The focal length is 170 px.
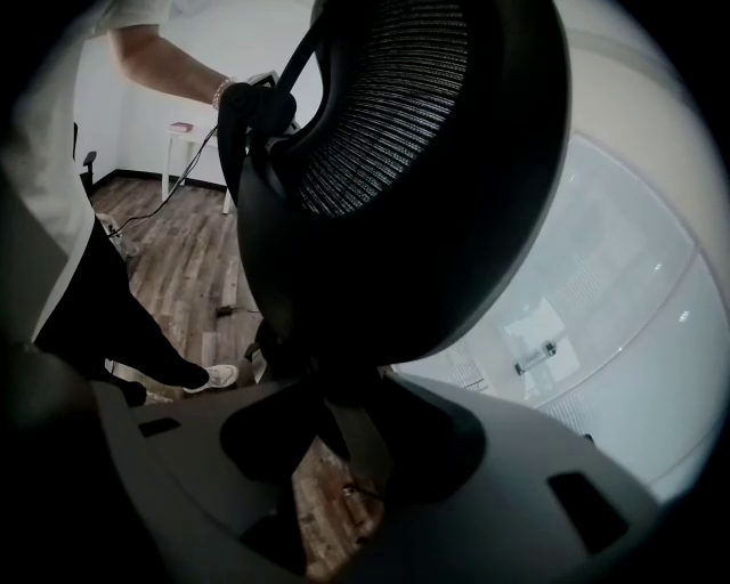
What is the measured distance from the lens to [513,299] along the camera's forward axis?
2.839 feet

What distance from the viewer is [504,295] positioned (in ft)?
2.989

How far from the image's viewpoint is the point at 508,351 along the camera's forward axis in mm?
858

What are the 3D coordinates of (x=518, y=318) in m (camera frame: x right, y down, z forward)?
(0.946, 0.177, 0.835)

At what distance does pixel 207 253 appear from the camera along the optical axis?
1162 mm

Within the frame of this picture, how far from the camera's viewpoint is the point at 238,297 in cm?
113.8

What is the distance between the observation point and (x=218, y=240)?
4.342 ft

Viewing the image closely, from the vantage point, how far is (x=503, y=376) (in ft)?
2.618

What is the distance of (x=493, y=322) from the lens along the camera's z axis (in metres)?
0.957
